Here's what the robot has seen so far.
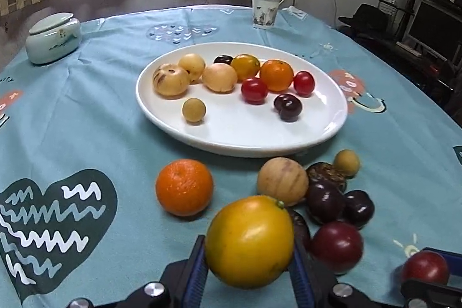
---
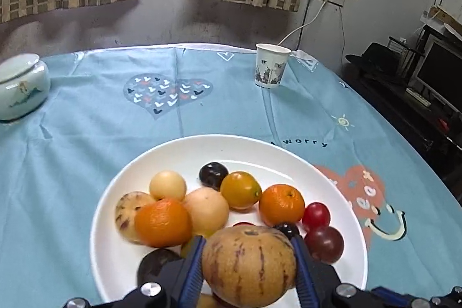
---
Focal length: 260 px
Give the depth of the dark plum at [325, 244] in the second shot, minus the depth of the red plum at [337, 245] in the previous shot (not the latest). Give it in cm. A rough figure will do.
6 cm.
